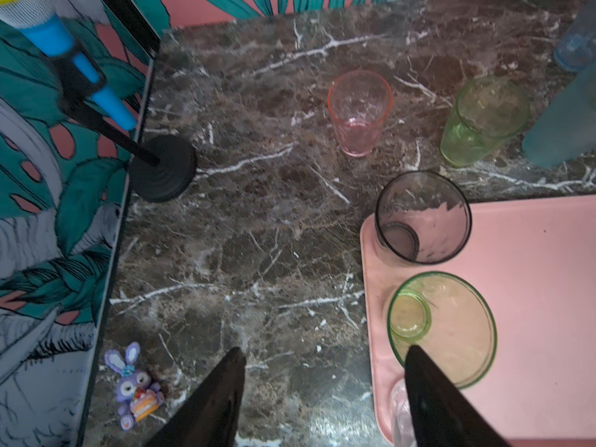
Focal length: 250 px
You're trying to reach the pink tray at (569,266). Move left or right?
right

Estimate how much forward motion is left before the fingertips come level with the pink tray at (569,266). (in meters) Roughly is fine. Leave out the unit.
0.20

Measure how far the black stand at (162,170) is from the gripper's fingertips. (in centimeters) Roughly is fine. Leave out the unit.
43

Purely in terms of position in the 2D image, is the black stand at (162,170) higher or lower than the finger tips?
higher

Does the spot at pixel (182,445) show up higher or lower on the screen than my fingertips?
lower

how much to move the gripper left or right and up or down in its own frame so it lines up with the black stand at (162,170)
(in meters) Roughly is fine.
left: 0.26; down: 0.03

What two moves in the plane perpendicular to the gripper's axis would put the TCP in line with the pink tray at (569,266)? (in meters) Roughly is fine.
right: 0.33; down: 0.11

